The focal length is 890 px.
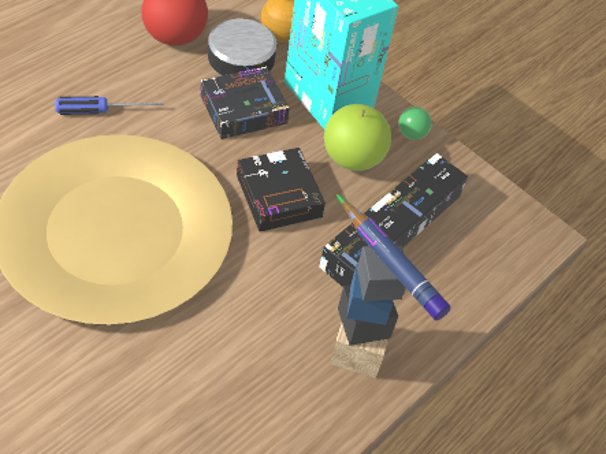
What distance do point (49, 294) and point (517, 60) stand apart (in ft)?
5.482

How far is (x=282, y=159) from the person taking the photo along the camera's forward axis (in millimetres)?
1001

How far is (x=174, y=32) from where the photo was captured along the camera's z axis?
108.4 cm

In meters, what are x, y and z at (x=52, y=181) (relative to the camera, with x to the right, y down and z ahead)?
(-0.271, -0.050, 0.971)

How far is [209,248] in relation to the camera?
93.9 centimetres

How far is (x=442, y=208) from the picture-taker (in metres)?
1.004

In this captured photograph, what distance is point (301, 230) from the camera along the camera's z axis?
0.981 meters

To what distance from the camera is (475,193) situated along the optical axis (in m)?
1.039

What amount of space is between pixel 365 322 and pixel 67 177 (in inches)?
14.98

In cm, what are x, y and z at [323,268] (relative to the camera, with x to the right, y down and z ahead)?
(2.2, 4.4, 94.8)

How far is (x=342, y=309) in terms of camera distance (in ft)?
2.800

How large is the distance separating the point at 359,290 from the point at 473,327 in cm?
19.3

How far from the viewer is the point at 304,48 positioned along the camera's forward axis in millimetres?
1034

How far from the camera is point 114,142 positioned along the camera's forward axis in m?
1.008

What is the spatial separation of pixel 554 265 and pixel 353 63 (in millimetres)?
316

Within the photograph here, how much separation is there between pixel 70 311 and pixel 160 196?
172 mm

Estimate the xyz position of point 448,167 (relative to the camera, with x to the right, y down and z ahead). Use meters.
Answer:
(0.163, -0.067, 1.004)
